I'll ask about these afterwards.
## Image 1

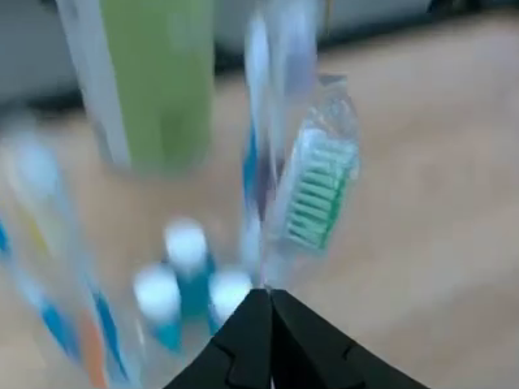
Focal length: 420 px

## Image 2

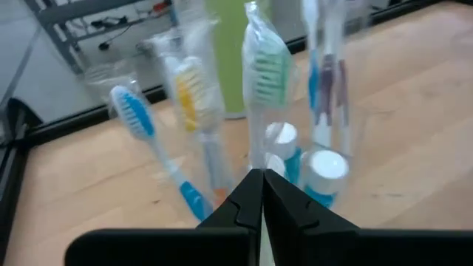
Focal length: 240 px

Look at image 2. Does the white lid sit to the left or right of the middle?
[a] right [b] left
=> a
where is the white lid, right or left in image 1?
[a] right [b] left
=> b
